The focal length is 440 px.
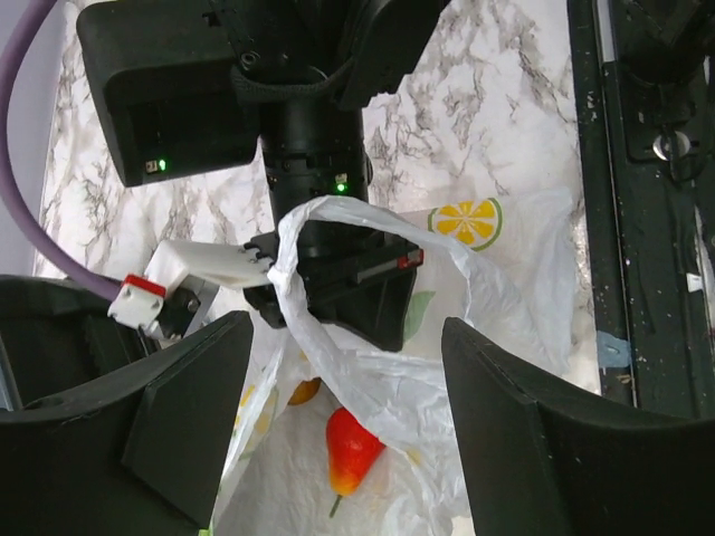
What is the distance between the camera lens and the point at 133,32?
0.525ft

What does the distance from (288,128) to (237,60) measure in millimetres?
45

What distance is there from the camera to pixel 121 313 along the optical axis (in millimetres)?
193

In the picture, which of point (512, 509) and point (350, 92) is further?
point (350, 92)

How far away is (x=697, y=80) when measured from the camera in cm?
40.6

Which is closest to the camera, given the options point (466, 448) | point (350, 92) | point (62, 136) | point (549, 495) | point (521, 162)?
point (549, 495)

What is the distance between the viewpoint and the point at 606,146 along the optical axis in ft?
1.41

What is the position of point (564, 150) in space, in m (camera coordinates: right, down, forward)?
(0.206, -0.124, 0.439)

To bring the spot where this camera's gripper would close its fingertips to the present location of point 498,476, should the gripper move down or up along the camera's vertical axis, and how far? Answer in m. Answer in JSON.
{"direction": "down", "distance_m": 0.021}

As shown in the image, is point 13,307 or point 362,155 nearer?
point 362,155

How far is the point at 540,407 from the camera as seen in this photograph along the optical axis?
74 mm

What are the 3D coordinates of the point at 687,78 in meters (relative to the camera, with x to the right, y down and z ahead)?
(0.304, -0.181, 0.402)

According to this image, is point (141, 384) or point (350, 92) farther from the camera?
point (350, 92)

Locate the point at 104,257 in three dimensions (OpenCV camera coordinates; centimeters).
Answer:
(-34.1, -2.1, 57.8)

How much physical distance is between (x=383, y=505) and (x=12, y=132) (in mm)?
684

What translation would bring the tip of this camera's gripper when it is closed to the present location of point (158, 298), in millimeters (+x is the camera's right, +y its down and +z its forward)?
(-86, -7, 49)

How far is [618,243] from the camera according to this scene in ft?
1.36

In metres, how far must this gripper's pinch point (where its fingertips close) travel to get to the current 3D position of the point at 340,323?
0.12

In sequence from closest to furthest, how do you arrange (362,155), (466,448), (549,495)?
(549,495) < (466,448) < (362,155)

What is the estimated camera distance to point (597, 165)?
42.9 cm

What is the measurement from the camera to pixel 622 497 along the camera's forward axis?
0.05 meters

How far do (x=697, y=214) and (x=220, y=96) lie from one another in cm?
42.5

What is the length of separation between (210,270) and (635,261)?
1.261 feet

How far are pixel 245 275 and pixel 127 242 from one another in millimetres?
433

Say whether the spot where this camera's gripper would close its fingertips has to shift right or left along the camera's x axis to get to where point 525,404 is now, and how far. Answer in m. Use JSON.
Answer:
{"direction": "right", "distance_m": 0.035}

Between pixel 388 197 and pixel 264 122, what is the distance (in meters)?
0.28

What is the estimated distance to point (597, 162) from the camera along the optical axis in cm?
42.9
